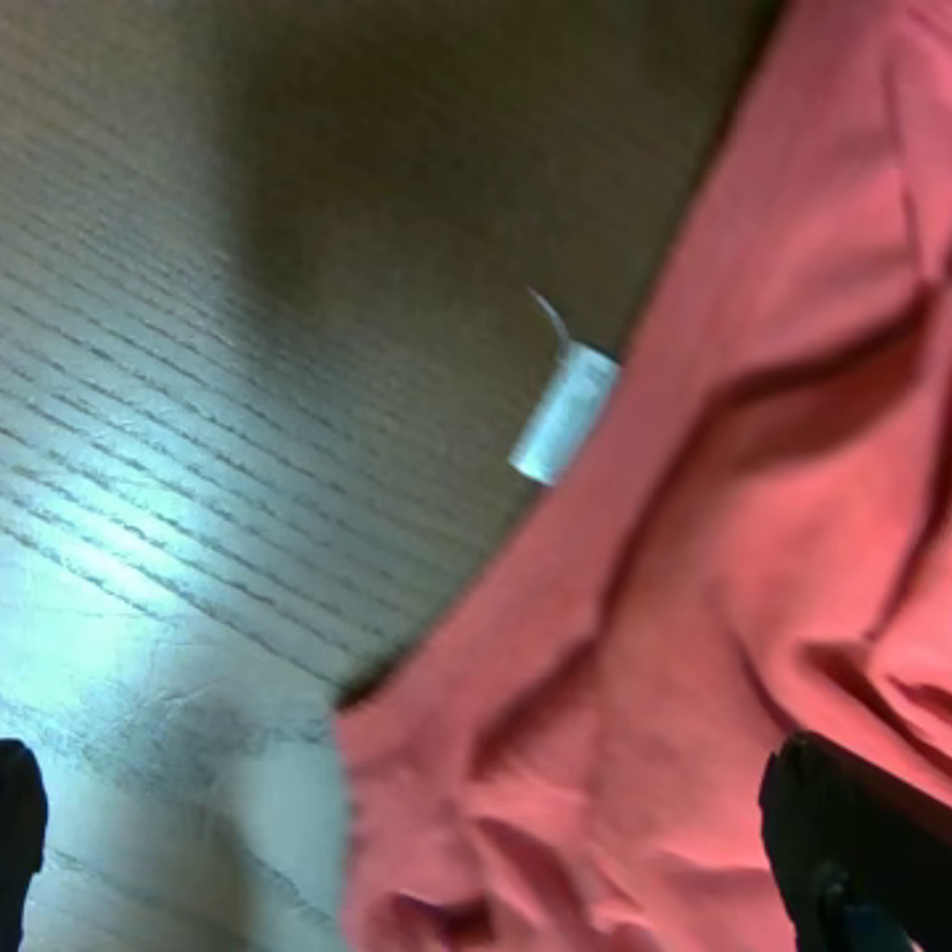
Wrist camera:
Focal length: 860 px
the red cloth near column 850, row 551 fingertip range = 5.4 inches
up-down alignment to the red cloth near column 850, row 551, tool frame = 1.0 inches down
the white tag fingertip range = 4.8 inches
